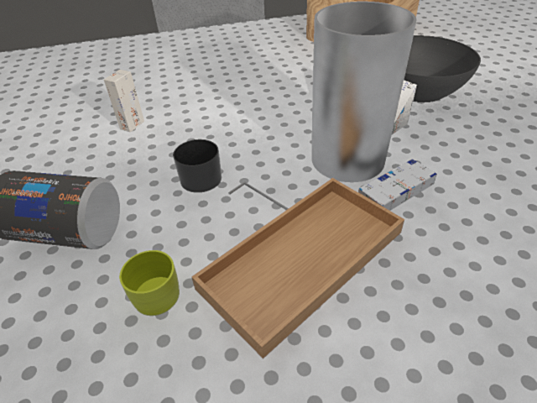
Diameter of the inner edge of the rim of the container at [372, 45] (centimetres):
10
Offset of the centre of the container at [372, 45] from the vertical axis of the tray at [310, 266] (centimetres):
18
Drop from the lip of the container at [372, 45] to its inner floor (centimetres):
17
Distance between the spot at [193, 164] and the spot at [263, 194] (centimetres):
11
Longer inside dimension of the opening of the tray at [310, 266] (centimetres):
19
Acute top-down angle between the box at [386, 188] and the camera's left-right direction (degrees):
35
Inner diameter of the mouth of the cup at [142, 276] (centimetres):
4
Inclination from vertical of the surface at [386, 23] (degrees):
1
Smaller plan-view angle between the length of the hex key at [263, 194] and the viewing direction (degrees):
45
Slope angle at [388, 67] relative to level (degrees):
89
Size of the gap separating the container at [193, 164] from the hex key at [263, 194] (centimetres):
2
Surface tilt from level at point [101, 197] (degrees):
90
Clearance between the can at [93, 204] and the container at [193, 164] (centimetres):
7
